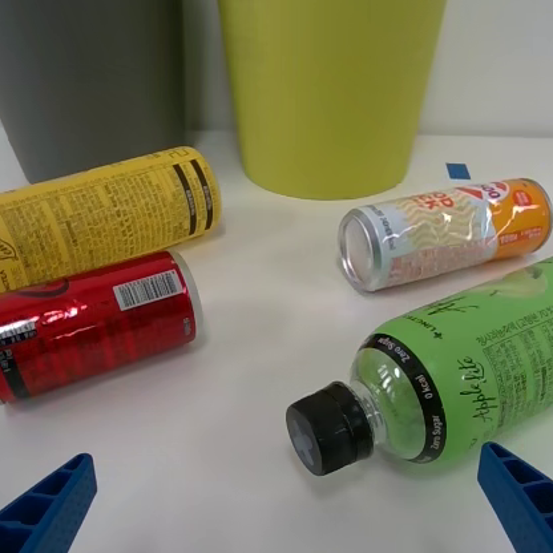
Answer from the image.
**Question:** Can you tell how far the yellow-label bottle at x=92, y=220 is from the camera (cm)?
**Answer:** 32.2 centimetres

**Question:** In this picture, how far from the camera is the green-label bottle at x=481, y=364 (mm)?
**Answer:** 199 millimetres

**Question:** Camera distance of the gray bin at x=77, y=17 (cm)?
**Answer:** 35.5 centimetres

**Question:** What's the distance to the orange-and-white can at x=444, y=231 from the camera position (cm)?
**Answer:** 31.4 centimetres

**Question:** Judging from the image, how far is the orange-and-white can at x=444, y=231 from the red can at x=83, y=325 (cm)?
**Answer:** 21.0 centimetres

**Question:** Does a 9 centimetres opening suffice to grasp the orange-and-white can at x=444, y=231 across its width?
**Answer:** yep

